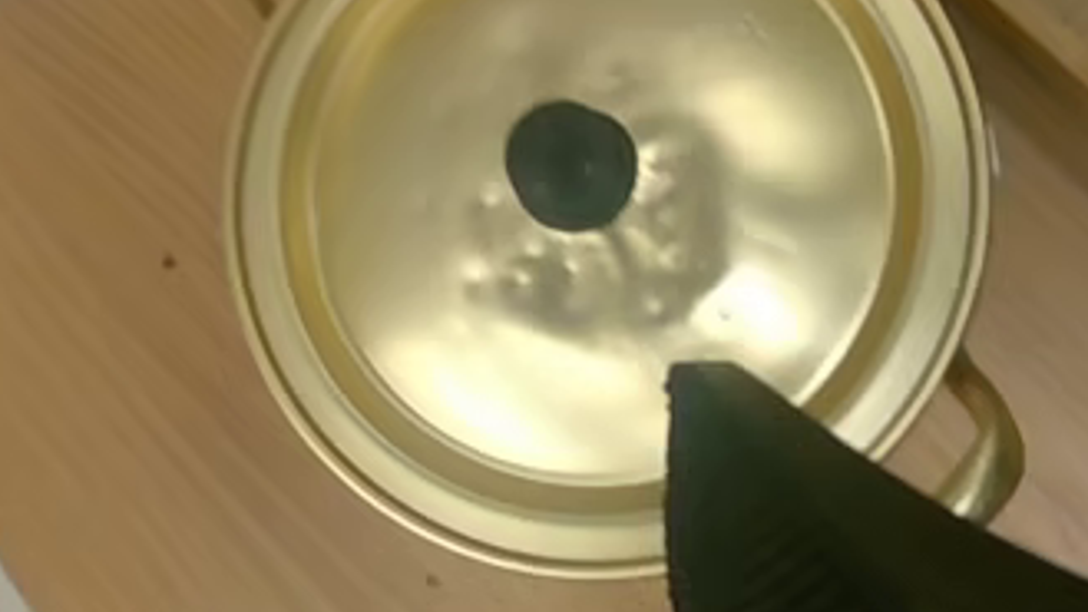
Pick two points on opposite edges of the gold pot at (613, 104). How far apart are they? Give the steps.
Real size ≈ 17.2 cm
Edge pixels: (225, 207), (988, 180)
Size in pixels = √((988 - 225)² + (207 - 180)²) = 763 px
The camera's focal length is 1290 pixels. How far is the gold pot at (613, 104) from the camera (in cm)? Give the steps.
Distance = focal length · real size / size in pixels = 1290 · 17.2 / 763 = 29.1 cm
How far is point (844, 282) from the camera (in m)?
0.28
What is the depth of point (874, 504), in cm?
8.6
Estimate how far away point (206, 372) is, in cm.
38.1
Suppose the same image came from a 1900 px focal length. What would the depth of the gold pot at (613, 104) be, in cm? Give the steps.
Distance = focal length · real size / size in pixels = 1900 · 17.2 / 763 = 42.8 cm
